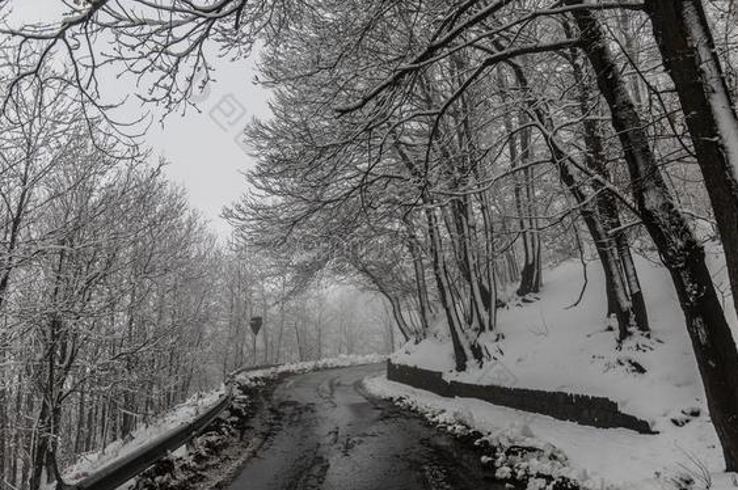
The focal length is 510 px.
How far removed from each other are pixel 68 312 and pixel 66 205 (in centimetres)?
374

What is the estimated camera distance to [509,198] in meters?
20.5

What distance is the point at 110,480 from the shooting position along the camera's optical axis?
4.96 metres

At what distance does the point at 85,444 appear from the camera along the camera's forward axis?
24.4 meters

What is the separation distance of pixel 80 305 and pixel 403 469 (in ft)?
27.0

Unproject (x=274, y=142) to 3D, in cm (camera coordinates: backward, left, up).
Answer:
(-1335, 249, 271)

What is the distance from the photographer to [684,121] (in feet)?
16.2

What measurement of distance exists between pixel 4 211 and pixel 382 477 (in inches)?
387

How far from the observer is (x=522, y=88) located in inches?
344

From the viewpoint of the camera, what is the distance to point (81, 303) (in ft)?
37.6

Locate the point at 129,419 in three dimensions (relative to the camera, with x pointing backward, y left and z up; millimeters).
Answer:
(-23651, 11224, -8182)

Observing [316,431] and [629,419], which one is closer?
[629,419]

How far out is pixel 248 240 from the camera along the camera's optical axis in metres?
15.4

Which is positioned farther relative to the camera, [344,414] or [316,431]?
[344,414]

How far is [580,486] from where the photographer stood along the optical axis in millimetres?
5579

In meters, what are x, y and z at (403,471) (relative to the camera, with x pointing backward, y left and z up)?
(-7.22, -0.48, -3.19)

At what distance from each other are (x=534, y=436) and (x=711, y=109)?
5251 millimetres

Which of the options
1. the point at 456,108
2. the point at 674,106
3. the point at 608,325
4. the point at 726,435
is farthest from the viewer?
the point at 456,108

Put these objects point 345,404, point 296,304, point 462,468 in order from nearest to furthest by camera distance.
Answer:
point 462,468 < point 345,404 < point 296,304

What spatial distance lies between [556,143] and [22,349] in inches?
489

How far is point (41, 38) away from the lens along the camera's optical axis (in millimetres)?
4386

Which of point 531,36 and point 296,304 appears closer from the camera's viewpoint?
point 531,36

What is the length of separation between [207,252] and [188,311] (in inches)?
148
